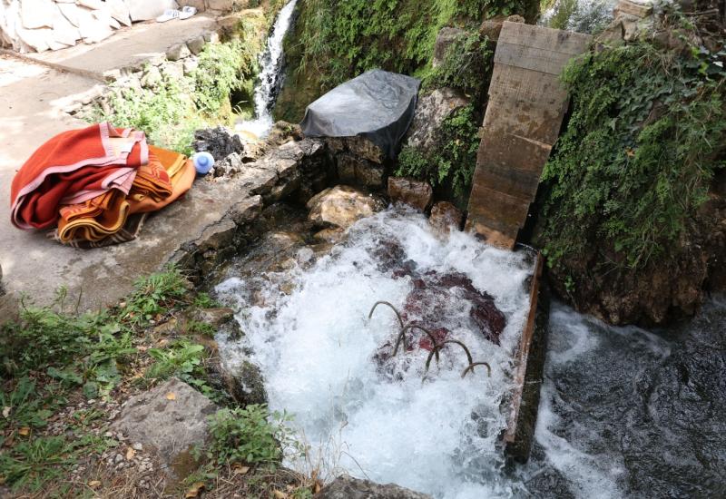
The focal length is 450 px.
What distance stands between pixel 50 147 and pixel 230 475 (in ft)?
14.4

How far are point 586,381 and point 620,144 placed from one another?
243 centimetres

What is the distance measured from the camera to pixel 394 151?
6520 mm

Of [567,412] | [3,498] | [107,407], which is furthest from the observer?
[567,412]

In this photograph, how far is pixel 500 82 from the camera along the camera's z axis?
5.45 m

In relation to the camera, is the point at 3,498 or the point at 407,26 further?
the point at 407,26

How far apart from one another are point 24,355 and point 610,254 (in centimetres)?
554

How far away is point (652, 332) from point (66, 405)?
5.70 meters

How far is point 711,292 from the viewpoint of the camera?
5008 mm

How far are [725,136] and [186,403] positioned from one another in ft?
16.7

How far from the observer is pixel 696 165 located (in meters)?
3.95

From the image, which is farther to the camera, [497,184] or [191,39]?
[191,39]

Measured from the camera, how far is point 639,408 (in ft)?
14.5

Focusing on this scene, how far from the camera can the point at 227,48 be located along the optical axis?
8.87 m

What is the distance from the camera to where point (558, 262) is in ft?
17.4

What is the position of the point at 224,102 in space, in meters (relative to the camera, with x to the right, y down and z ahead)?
(-2.69, -2.86, 8.79)

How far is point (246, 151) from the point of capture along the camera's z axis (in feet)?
22.4

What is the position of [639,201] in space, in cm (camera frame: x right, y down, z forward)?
(267, -46, 437)

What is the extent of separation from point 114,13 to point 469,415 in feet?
33.1

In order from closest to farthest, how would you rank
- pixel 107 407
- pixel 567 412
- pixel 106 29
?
pixel 107 407
pixel 567 412
pixel 106 29

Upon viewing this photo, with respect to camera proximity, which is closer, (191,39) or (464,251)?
(464,251)

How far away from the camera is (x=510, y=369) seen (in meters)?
4.52

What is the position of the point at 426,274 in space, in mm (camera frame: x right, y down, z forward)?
(781, 309, 5602)
